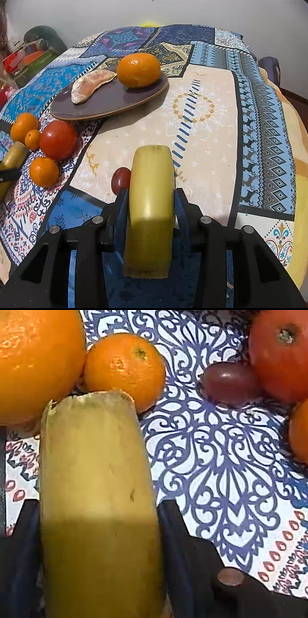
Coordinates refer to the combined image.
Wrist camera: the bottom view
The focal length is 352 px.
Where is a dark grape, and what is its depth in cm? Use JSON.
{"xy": [230, 382], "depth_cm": 14.7}
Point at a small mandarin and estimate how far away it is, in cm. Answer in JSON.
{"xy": [125, 370], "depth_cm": 12.8}
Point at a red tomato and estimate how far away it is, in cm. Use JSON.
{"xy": [296, 350], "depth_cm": 12.9}
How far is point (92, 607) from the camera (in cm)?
8.6
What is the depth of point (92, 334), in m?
0.16
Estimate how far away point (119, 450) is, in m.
0.11
